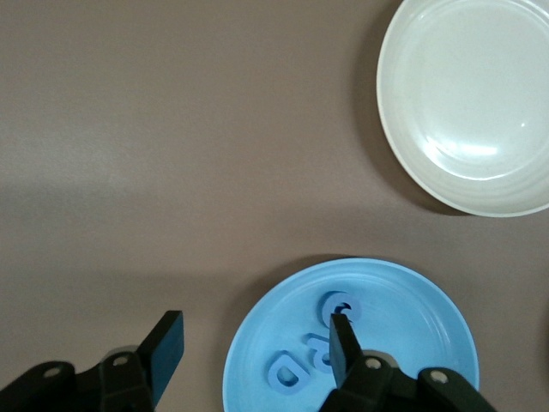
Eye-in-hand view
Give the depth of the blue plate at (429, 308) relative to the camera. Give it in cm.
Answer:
The depth is 26.5cm.
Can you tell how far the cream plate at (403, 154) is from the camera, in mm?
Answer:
Its depth is about 255mm.
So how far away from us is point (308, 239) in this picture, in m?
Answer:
The camera is 0.272m from point (308, 239).
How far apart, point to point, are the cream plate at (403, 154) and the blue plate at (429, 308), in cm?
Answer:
About 12.4cm.
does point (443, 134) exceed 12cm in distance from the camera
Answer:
Yes.
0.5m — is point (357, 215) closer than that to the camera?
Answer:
Yes.
